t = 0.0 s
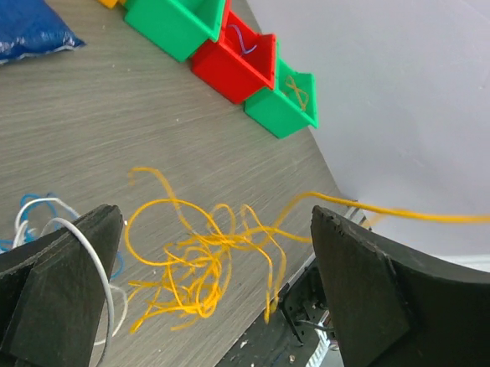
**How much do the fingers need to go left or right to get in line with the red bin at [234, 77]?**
2.5 cm right

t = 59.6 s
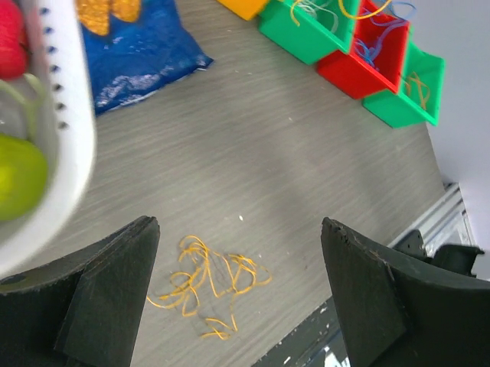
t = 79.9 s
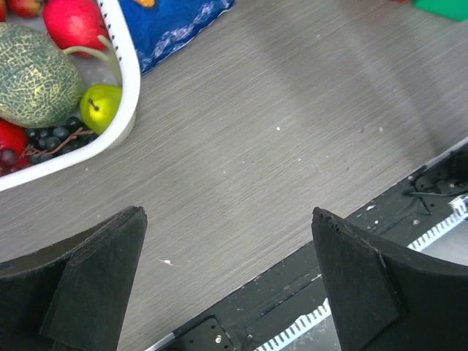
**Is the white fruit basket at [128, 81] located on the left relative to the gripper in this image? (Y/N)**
Y

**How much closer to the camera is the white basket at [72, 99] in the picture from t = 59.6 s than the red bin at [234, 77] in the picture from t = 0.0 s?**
32.9 cm

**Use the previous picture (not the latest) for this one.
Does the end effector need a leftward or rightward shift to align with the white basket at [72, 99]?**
left

